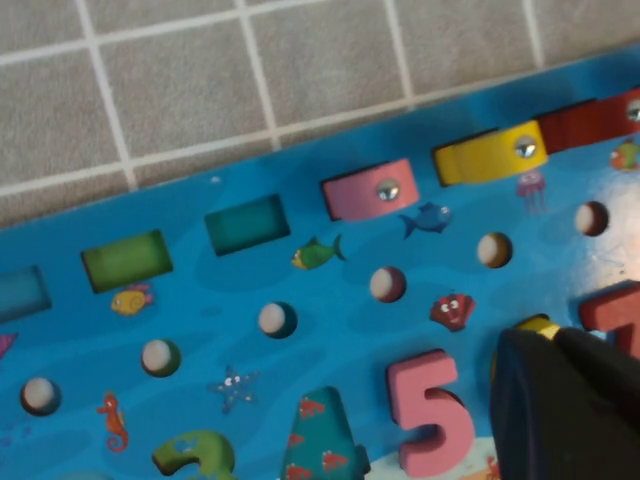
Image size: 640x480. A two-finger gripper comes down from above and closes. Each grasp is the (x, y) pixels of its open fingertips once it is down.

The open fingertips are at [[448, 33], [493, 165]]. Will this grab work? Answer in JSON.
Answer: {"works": false, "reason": "misses"}

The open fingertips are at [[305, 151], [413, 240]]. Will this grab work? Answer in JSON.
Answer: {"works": true}

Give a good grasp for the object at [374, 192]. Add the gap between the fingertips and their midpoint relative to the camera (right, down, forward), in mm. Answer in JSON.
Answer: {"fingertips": [[346, 138], [378, 246]], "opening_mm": 36, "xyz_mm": [13, -17, 192]}

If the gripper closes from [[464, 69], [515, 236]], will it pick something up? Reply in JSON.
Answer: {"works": true}

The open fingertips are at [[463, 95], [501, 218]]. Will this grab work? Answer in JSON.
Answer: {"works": true}

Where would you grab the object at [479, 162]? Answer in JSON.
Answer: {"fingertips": [[462, 105], [496, 210]]}

